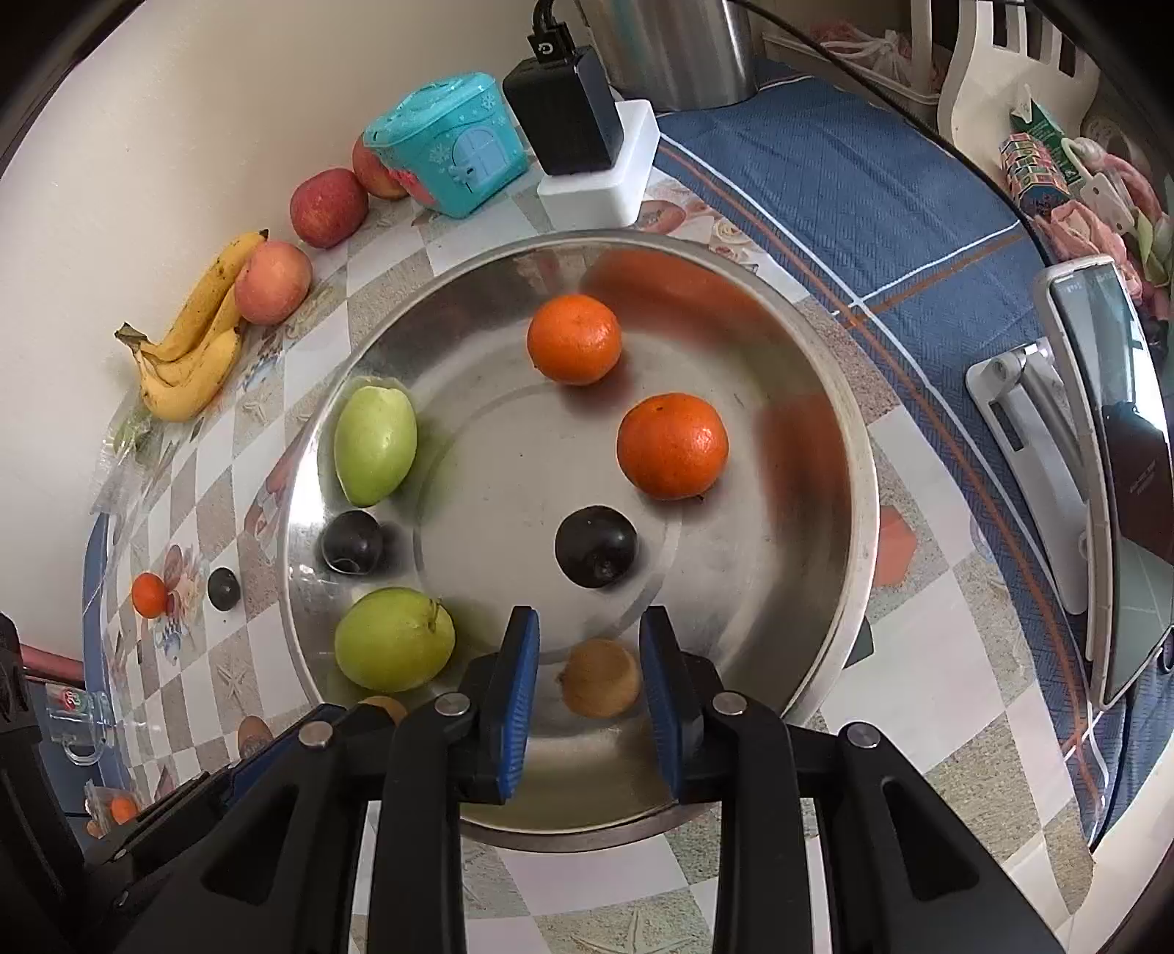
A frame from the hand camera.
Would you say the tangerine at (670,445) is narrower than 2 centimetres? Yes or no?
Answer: no
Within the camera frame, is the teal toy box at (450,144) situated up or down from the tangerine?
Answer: up
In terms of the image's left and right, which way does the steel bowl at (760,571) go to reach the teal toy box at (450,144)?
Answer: left
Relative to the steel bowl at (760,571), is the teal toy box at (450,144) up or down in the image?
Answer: up
